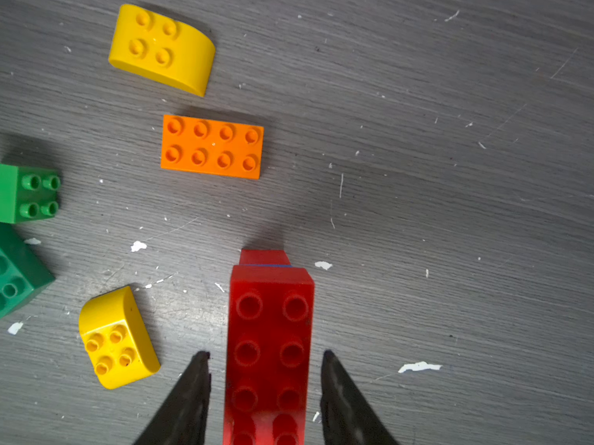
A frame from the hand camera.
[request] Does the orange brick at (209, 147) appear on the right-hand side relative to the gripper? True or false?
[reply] false
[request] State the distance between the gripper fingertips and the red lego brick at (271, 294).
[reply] 2.7 centimetres
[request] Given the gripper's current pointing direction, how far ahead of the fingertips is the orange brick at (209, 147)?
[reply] 10.0 centimetres
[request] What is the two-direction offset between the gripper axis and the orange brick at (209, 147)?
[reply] 3.9 centimetres left / 5.1 centimetres up
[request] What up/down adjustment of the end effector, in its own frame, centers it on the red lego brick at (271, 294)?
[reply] 2.6 centimetres up
